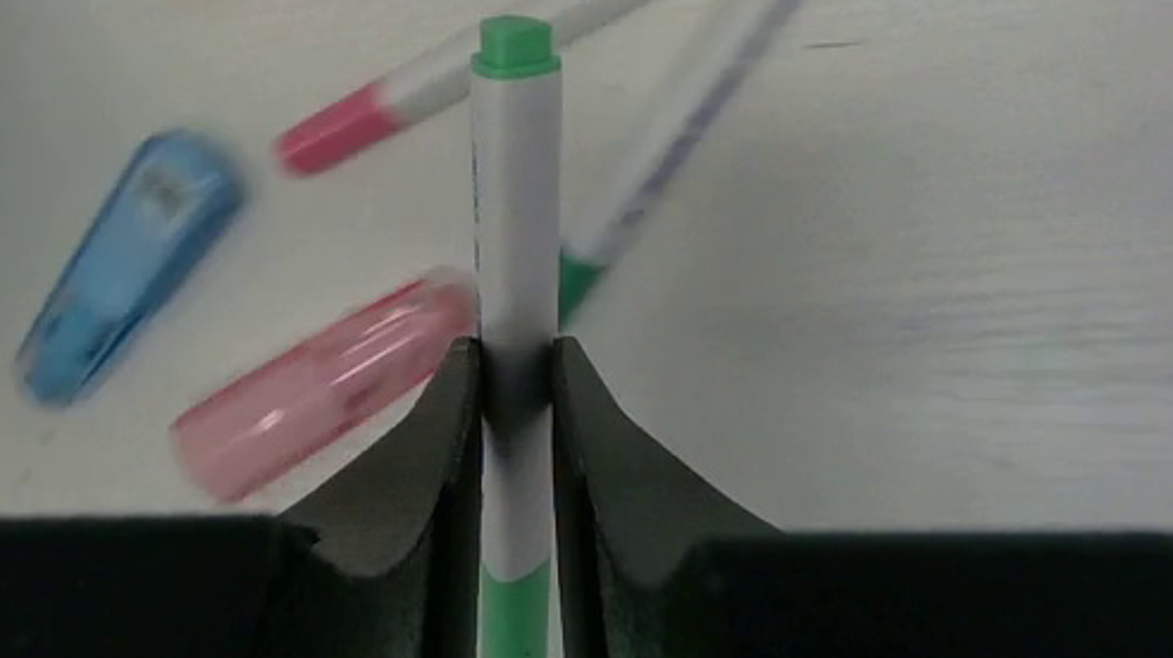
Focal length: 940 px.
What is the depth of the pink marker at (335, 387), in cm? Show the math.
Real size: about 2.4 cm
Opposite edges: (305, 339), (358, 423)
Apparent size = sqrt((358 - 305)^2 + (423 - 339)^2) = 99 px
Distance from the camera = focal length * real size / apparent size = 940 * 2.4 / 99 = 22.8 cm
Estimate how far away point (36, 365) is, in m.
0.243
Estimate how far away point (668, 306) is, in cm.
21.5
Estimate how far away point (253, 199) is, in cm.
23.4
